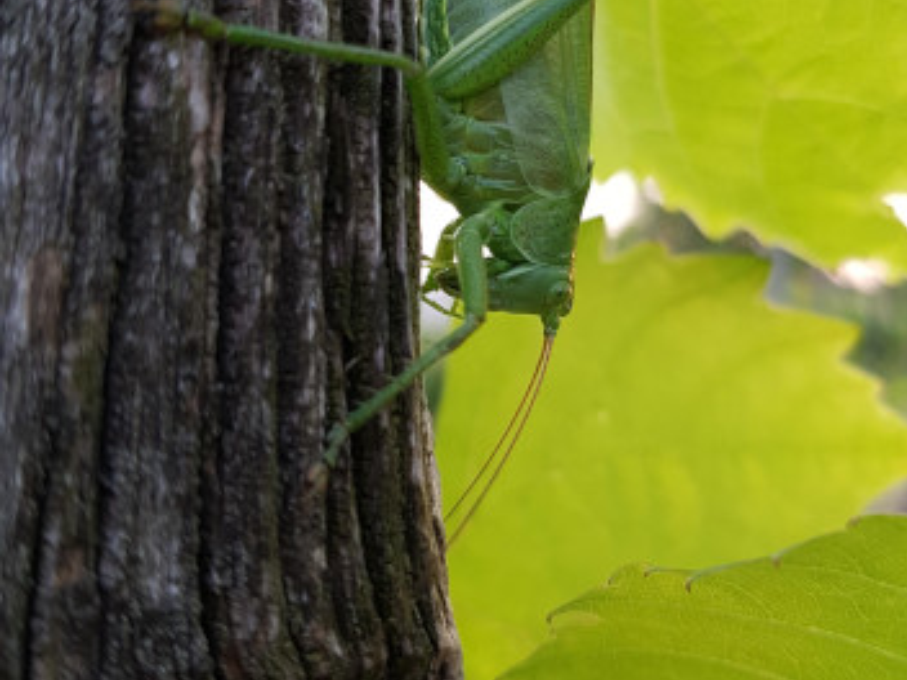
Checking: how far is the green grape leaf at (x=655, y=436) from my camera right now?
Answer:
20.7 centimetres
